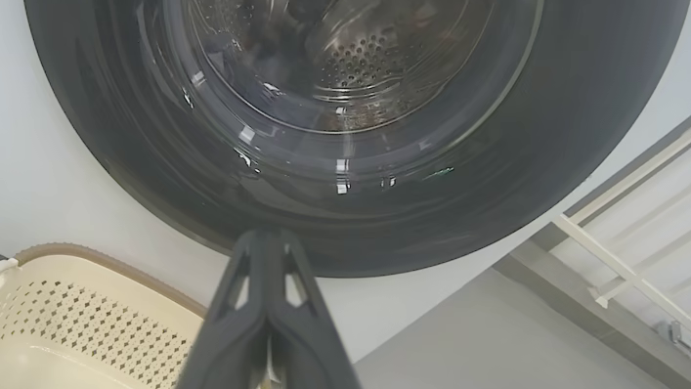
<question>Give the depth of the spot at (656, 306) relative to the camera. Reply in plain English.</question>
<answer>Looks like 168.3 cm.</answer>
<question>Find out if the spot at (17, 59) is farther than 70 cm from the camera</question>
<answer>no</answer>
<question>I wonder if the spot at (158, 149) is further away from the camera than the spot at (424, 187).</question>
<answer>no</answer>
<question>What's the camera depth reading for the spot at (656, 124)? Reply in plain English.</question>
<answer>Depth: 44.3 cm.</answer>
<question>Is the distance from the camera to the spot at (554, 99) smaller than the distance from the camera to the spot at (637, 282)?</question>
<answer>yes</answer>
